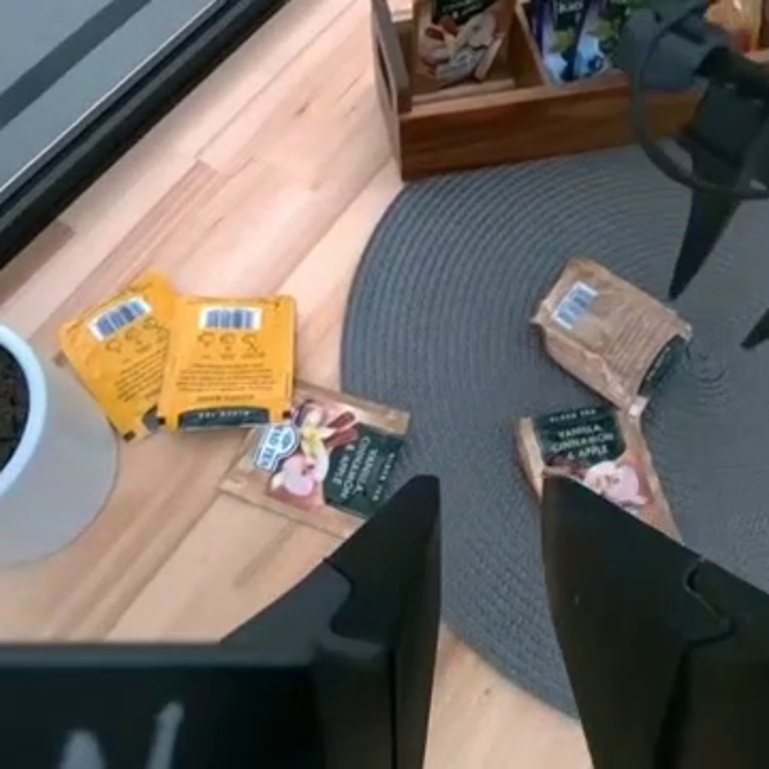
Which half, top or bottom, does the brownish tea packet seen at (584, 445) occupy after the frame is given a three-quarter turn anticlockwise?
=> bottom
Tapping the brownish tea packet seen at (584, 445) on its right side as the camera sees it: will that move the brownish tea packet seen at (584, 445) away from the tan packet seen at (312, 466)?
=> no
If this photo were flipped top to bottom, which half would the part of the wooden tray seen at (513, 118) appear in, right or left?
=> right
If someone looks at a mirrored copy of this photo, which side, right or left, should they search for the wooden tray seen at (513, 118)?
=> left
